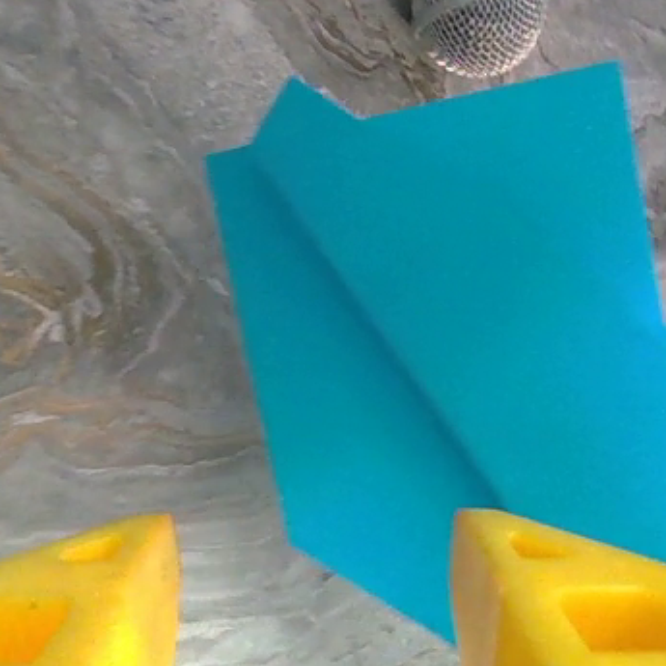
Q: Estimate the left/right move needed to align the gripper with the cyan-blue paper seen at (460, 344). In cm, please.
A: 3.2 cm to the right.
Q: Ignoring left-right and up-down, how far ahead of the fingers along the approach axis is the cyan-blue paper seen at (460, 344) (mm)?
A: Around 73 mm.
